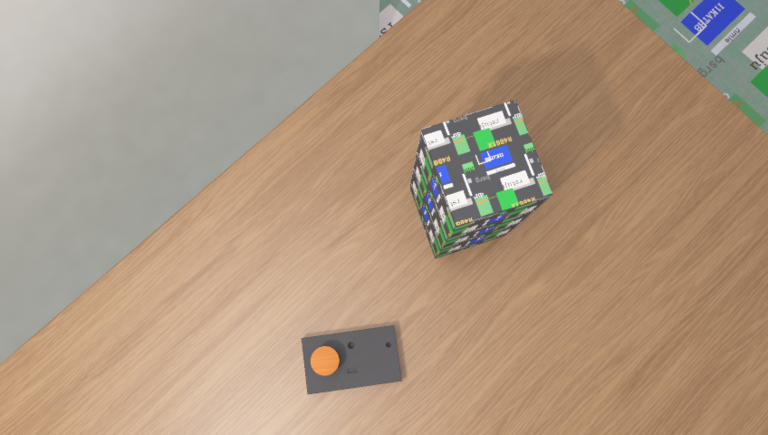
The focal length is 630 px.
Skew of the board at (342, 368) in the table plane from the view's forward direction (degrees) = 79
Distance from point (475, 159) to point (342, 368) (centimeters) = 26.8
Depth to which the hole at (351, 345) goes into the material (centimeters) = 0.7
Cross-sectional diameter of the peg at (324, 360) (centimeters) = 2.8
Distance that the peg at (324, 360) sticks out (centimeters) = 1.9
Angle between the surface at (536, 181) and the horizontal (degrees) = 0
